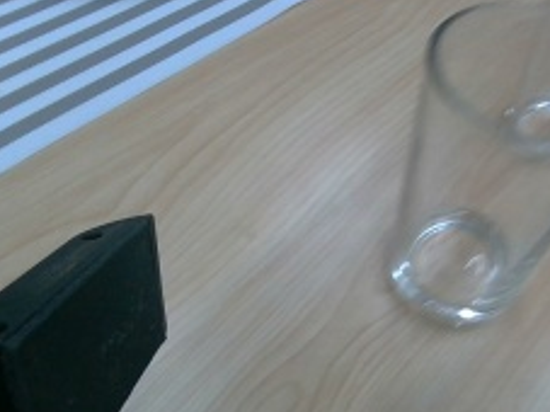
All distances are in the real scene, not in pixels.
Input: How far does point (x=270, y=8) sit from point (x=8, y=304)? A rough figure will do.
Output: approx. 31 centimetres
Input: Estimate the distance that separates point (x=35, y=202) and point (x=212, y=61). A rough figure will do.
Output: approx. 12 centimetres
Input: Estimate the distance between the camera and point (x=35, y=202). A rough figure will do.
Output: approx. 26 centimetres
Input: Depth to point (x=90, y=52), please. A rough figure will do.
Output: approx. 33 centimetres
Input: Camera-to-point (x=8, y=304) range? A rough figure will do.
Output: approx. 7 centimetres
Input: is the camera less than 20 centimetres away from point (x=212, y=61)
(Y/N)
Output: N
Input: How far is point (x=207, y=381) from where the picture was taken? A rough figure will do.
Output: approx. 21 centimetres
Input: Find the distance between point (x=270, y=8) and the camera. A rough figure will do.
Output: approx. 35 centimetres
